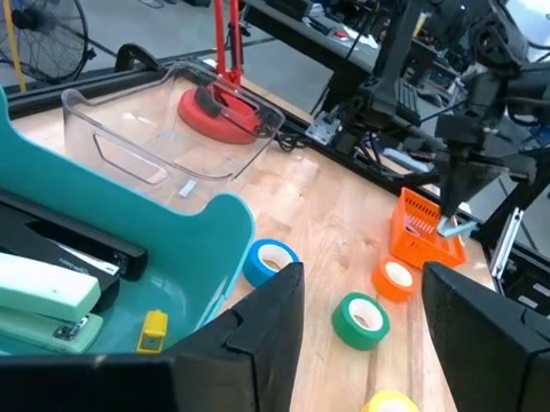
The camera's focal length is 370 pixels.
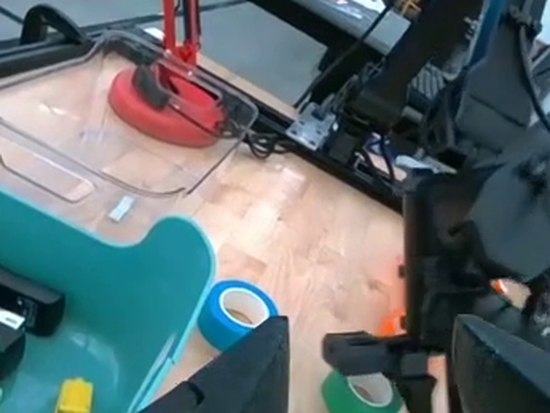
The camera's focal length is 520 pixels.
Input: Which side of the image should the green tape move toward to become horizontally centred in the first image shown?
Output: left
